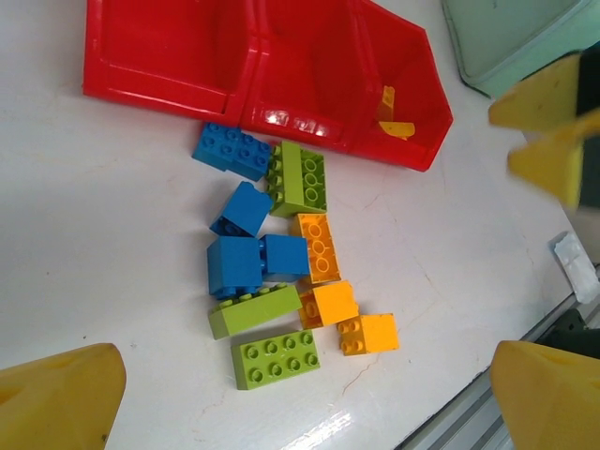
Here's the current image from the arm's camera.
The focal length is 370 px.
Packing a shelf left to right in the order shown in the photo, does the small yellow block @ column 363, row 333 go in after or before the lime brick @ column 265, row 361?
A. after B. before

A.

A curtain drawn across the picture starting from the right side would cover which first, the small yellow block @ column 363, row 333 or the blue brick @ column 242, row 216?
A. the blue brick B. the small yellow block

B.

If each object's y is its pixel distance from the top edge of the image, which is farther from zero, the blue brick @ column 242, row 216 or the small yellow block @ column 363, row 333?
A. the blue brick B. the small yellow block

B.

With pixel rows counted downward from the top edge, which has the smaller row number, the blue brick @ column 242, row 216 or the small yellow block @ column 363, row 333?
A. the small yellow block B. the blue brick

B.

